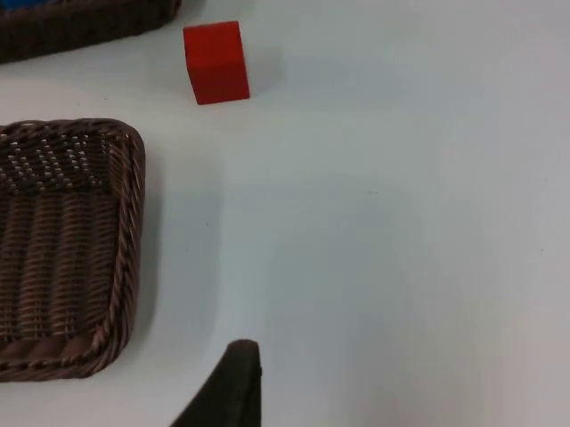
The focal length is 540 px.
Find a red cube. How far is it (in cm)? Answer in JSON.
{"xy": [215, 49], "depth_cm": 46.9}
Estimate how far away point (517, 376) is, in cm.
37.9
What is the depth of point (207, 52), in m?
0.467
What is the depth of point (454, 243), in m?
0.427
